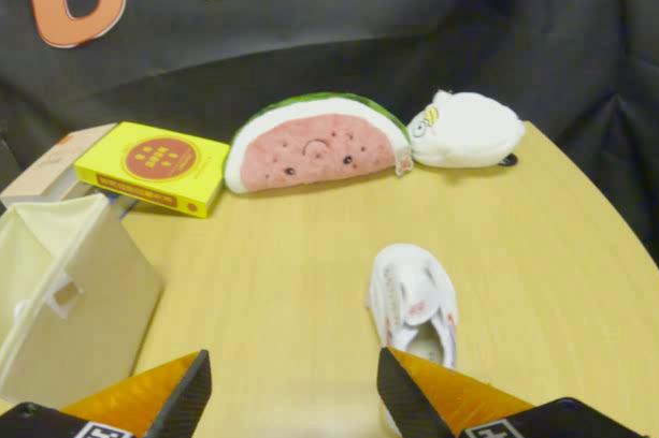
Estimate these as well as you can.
Which side, right or left, should the arm veer to deliberately nudge the yellow box at <154, 166>?
1. right
2. left
2
If the cream fabric storage box at <49, 304> slid sideways at a constant speed, which way, right or left, would get it out of the photo sooner?
1. left
2. right
1
